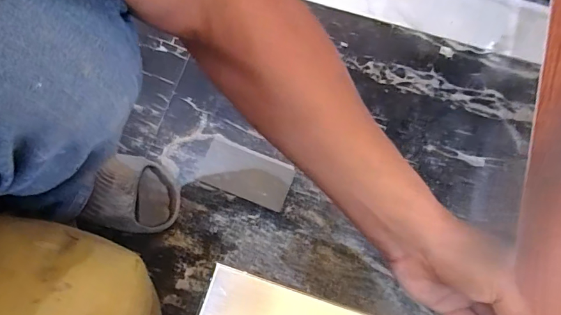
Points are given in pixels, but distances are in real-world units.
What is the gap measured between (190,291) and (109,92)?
0.425 meters

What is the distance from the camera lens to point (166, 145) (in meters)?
0.666

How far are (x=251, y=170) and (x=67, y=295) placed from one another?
1.143ft

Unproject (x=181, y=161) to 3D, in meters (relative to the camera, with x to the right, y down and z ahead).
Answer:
(-0.155, 0.006, 0.659)

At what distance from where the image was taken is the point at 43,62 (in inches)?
7.99

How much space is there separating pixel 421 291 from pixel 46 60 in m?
0.318

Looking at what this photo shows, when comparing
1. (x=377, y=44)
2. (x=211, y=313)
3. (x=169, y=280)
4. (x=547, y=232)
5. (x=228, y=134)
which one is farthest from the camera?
(x=377, y=44)

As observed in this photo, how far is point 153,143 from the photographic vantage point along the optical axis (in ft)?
2.188

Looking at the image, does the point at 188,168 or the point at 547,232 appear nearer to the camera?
the point at 547,232

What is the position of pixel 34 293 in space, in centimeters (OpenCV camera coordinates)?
(-21.0, 11.6, 34.6)

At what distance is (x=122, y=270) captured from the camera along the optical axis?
0.397m

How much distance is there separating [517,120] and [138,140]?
0.615m

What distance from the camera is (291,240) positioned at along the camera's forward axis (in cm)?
63.5

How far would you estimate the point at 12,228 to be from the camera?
39.8 centimetres

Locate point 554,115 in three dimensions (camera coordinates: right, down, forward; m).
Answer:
(0.250, -0.038, 0.415)

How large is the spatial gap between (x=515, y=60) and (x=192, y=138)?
558 mm

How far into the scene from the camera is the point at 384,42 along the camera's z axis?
757 millimetres

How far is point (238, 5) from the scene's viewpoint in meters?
0.301

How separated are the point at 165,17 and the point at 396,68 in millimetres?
537

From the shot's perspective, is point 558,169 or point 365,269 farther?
point 365,269

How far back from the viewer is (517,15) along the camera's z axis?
79.7 cm

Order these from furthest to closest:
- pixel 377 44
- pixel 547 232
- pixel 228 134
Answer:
pixel 377 44 → pixel 228 134 → pixel 547 232
